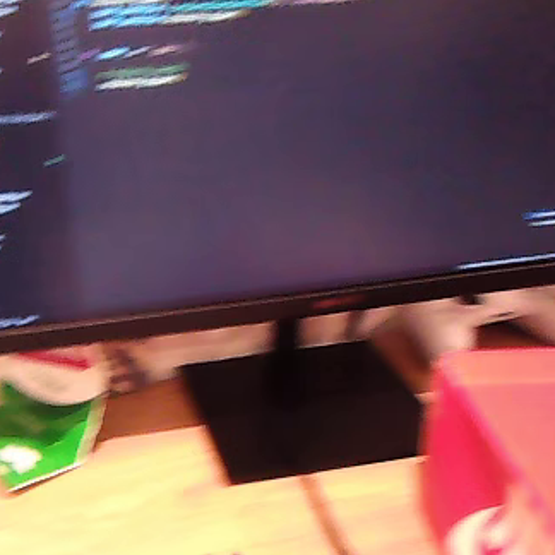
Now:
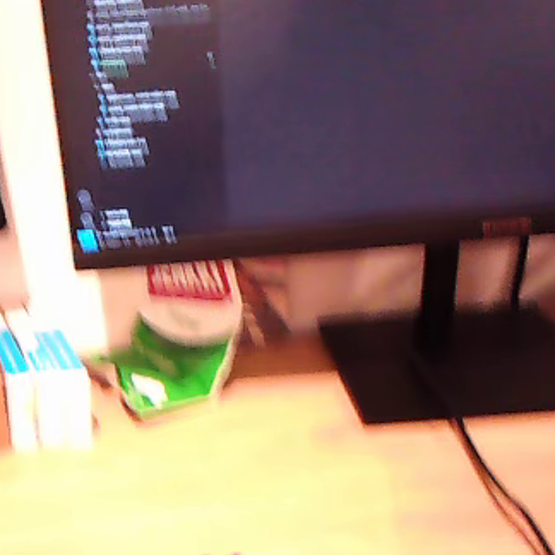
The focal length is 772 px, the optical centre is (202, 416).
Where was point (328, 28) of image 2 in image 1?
[169, 133]
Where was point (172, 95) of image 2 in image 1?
[27, 195]
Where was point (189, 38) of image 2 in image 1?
[38, 144]
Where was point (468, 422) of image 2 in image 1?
[317, 476]
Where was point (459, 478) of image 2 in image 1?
[312, 538]
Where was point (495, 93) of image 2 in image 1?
[324, 188]
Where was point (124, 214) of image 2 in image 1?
out of view
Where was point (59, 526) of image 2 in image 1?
out of view
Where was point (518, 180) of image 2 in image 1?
[348, 262]
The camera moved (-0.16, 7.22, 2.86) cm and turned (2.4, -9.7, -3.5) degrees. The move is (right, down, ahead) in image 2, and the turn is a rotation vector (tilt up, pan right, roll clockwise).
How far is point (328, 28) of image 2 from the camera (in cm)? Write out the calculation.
Same point in image 1: (169, 133)
Lens distortion: small
Without the rotation = (169, 133) rotated by (-2.4, 9.7, 3.5) degrees = (316, 169)
Disparity in y = 169 - 28 = 141 px
Pixels from centre = 169 - 416 = -247 px
Depth = (focal length * move down - pixels from centre * move ahead) / disparity = (772 * 7.22 - (-247) * 2.86) / 141 = (5573.84 - (-706.42)) / 141 = 6280.26 / 141 = 44.5 cm
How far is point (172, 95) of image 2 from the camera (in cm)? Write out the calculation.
Same point in image 1: (27, 195)
Lens distortion: small
Without the rotation = (27, 195) rotated by (-2.4, 9.7, 3.5) degrees = (174, 228)
Disparity in y = 228 - 95 = 133 px
Pixels from centre = 228 - 416 = -188 px
Depth = (focal length * move down - pixels from centre * move ahead) / disparity = (772 * 7.22 - (-188) * 2.86) / 133 = (5573.84 - (-537.68)) / 133 = 6111.52 / 133 = 46.0 cm
